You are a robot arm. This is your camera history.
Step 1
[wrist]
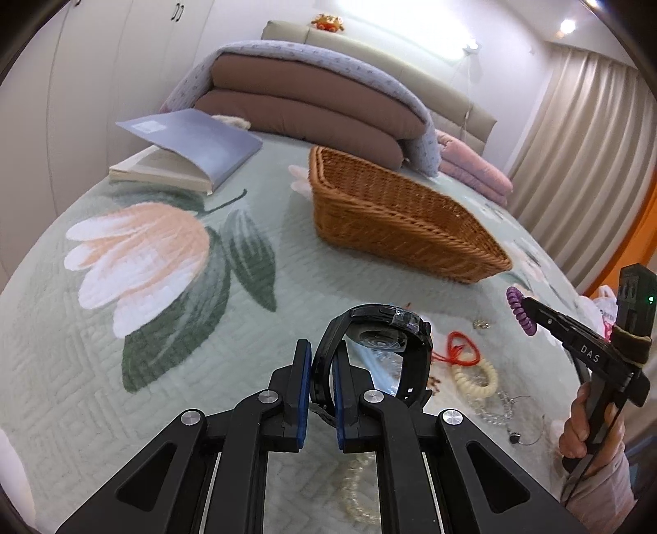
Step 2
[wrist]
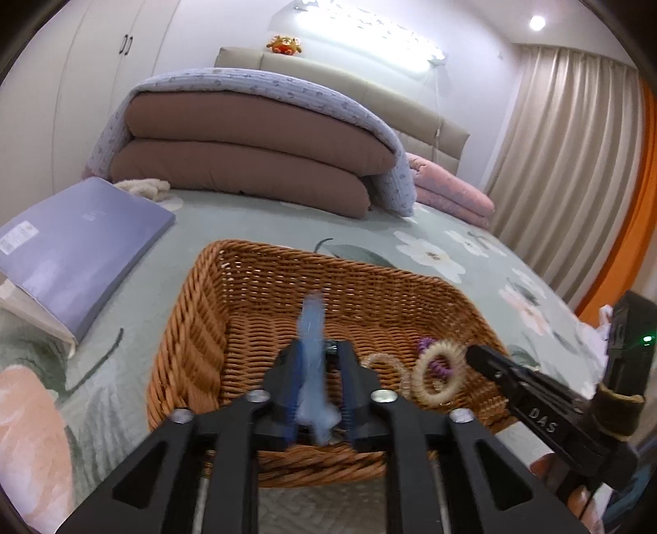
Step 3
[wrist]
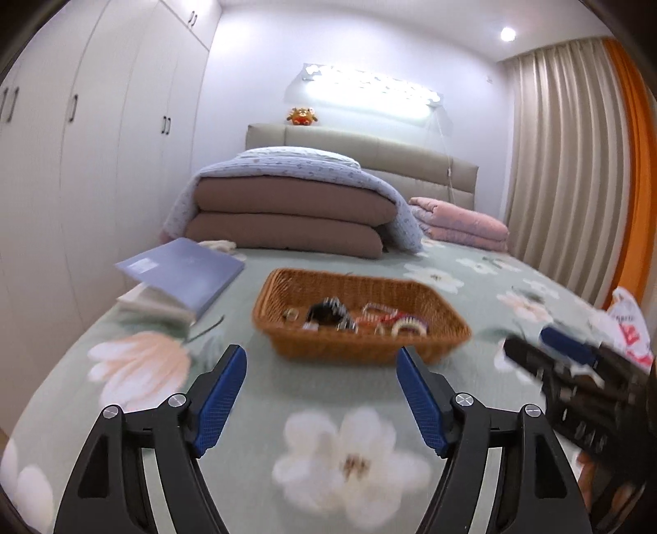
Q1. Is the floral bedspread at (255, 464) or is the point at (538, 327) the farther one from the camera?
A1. point at (538, 327)

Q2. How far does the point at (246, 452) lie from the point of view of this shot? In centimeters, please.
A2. 18.5

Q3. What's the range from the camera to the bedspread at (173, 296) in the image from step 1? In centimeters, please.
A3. 16.4

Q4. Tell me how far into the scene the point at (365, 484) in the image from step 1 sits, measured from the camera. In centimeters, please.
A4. 11.3

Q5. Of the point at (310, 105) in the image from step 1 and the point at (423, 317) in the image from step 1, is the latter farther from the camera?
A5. Nope.

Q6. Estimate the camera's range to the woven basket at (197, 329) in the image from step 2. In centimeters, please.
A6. 14.3

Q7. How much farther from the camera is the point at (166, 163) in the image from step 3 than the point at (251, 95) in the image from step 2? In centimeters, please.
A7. 97.8

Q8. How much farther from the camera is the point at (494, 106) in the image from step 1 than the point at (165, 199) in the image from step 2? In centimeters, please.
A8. 104.4

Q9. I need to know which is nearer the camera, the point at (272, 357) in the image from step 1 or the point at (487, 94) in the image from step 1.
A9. point at (272, 357) in the image from step 1

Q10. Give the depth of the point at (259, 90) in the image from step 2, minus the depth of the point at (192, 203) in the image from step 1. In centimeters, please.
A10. 14.2

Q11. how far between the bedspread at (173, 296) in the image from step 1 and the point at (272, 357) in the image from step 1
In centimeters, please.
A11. 8.7

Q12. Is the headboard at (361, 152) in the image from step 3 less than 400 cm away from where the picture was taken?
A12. Yep.

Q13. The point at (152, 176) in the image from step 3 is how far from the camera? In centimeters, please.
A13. 124.9

